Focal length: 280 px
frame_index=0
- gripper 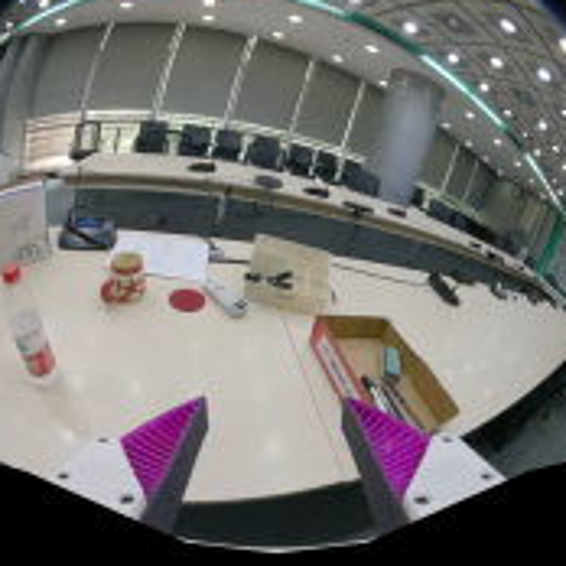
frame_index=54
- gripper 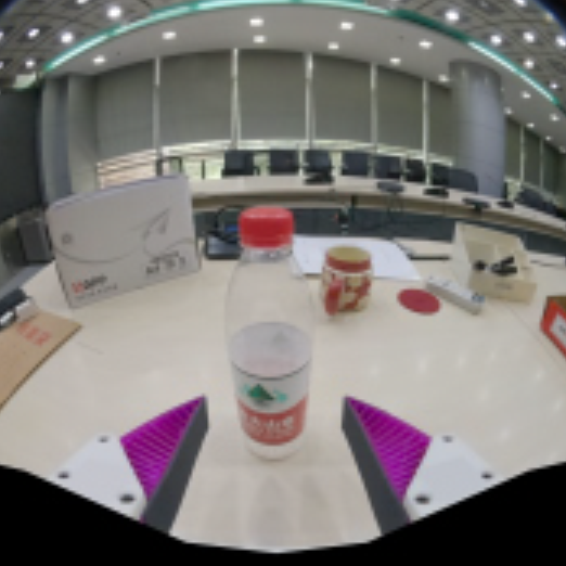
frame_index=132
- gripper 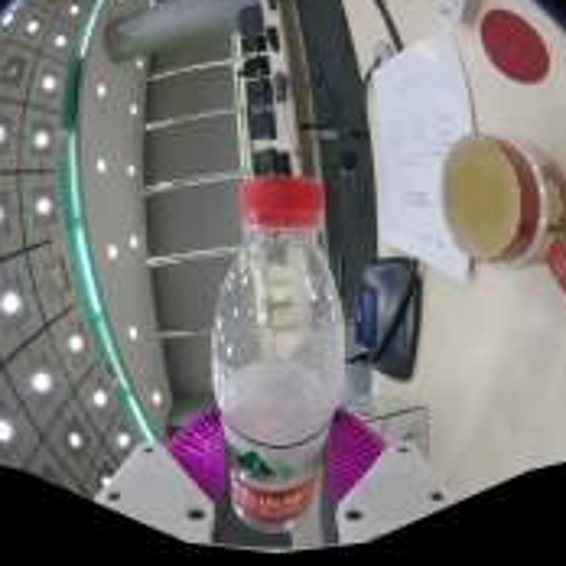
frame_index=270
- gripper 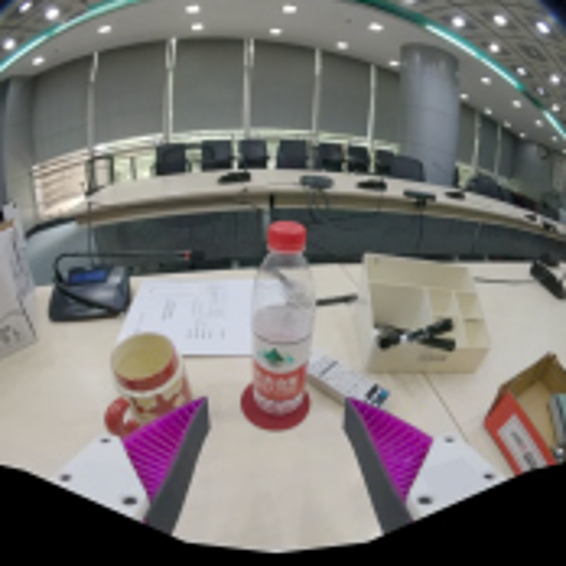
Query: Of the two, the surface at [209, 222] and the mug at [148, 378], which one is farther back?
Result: The surface at [209, 222]
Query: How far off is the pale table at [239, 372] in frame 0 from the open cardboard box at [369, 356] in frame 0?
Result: 33.4 centimetres
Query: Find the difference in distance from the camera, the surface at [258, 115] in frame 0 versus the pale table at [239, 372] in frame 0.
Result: 427.7 centimetres
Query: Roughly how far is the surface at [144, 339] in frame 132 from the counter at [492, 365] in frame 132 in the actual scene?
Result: 472.6 centimetres
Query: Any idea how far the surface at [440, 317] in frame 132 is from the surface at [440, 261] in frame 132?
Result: 7.8 centimetres
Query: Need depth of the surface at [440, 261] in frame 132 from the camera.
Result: 29.5 centimetres
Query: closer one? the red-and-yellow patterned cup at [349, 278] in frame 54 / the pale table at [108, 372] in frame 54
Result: The pale table
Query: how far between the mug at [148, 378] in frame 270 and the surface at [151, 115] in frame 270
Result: 496.6 centimetres
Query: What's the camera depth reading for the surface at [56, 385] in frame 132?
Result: 185.3 centimetres
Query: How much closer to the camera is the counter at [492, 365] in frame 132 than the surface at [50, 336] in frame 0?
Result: 20.4 centimetres
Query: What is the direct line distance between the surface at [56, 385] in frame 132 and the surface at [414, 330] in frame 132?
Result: 285.1 centimetres
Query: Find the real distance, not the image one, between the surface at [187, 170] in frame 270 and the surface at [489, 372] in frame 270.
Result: 449.0 centimetres
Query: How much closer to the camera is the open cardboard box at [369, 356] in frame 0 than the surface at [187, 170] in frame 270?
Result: 333.3 centimetres
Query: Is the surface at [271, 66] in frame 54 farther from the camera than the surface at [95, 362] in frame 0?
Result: Yes
